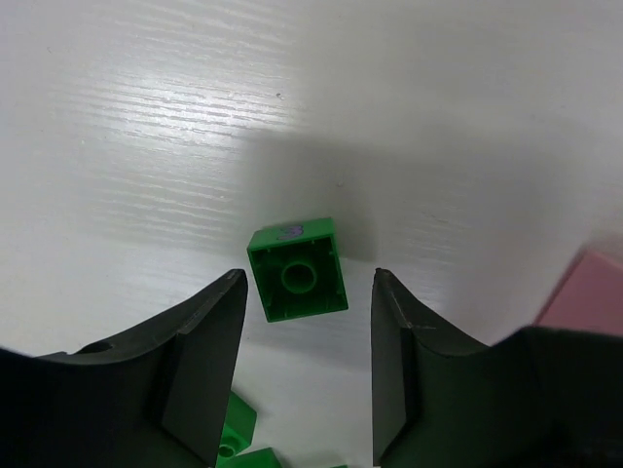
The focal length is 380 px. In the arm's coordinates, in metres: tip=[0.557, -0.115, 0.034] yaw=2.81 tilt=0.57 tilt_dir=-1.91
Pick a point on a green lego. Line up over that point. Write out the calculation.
Green lego: at (295, 260)
Going straight down, the gripper lands at: (295, 280)
Gap right in the picture ≈ 0.001 m
Gap up in the picture ≈ 0.011 m
Picture right, in the arm's axes = (cos(yaw), sin(yaw)) = (cos(2.81), sin(2.81)) = (-0.946, 0.326)
Picture up, in the arm's axes = (-sin(yaw), cos(yaw)) = (-0.326, -0.946)
Move = gap right · picture right + gap up · picture up = 0.001 · (-0.946, 0.326) + 0.011 · (-0.326, -0.946) = (-0.005, -0.010) m
Target = tip + move = (0.557, -0.115) + (-0.005, -0.010) = (0.552, -0.125) m
Length of the move = √((-0.005)² + (-0.010)²) = 0.011 m
Lined up to begin with (within 0.02 m)? 0.011 < 0.02, so yes
